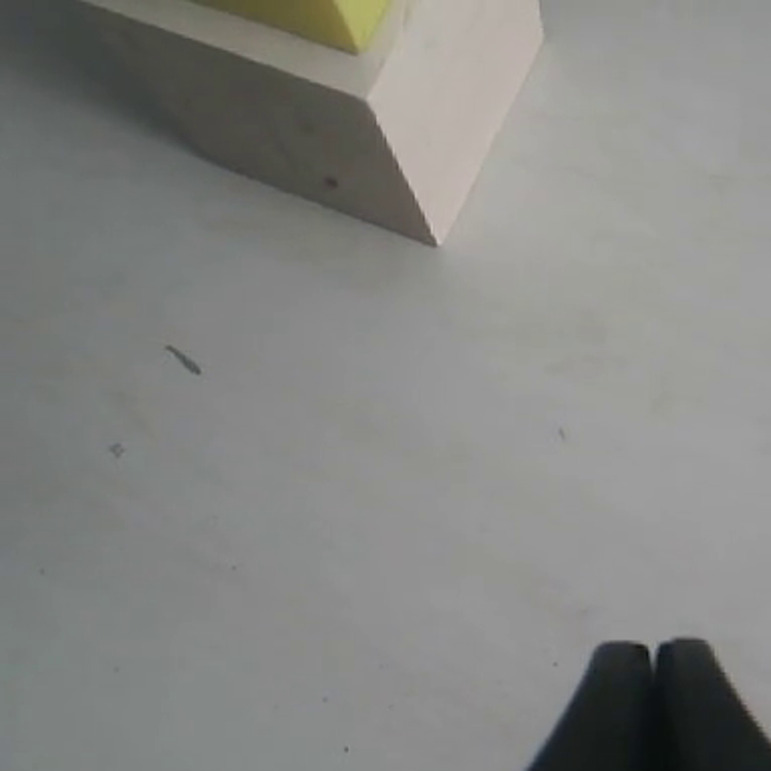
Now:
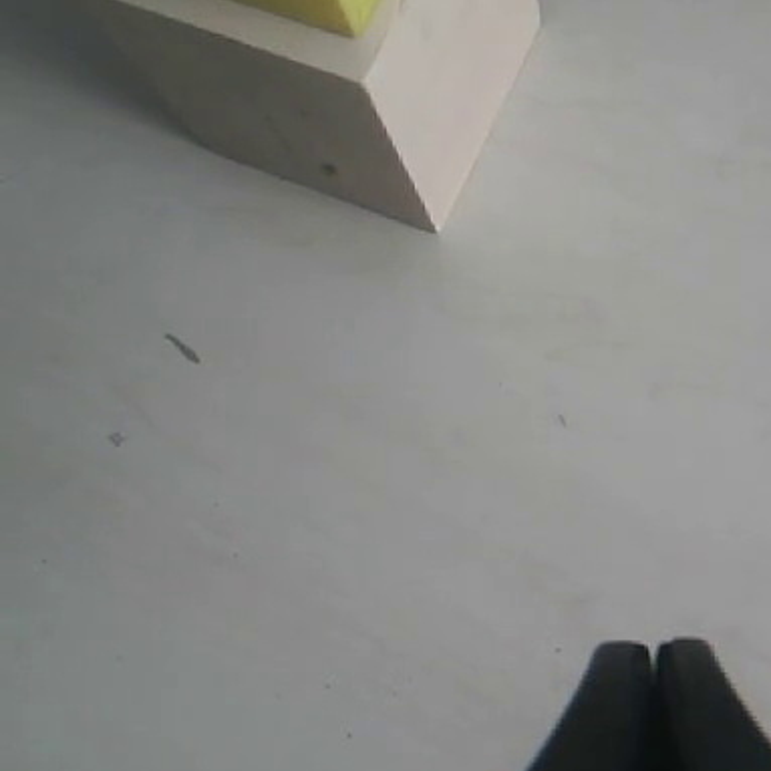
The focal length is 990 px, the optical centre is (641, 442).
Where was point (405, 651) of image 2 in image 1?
[403, 663]
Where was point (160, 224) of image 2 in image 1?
[161, 234]
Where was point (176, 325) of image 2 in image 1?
[176, 335]
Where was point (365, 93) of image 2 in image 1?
[368, 109]
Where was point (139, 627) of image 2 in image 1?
[137, 637]
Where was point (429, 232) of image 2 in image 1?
[431, 245]
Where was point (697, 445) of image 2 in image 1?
[695, 459]
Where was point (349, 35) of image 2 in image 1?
[353, 51]
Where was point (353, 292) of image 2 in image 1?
[353, 304]
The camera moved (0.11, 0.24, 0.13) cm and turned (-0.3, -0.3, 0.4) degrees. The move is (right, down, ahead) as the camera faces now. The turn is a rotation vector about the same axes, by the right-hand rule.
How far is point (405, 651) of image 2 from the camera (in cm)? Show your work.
Match in image 1: (403, 663)
Lens distortion: small
Without the rotation = (403, 663) rotated by (0.3, 0.3, -0.4) degrees = (410, 659)
Disparity in y = 659 - 651 = 8 px, too small to triangulate
Depth by eye ≈ 27.9 cm
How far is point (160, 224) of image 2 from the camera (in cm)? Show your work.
Match in image 1: (161, 234)
Lens distortion: small
Without the rotation = (161, 234) rotated by (0.3, 0.3, -0.4) degrees = (165, 232)
Disparity in y = 232 - 224 = 8 px, too small to triangulate
Depth by eye ≈ 31.3 cm
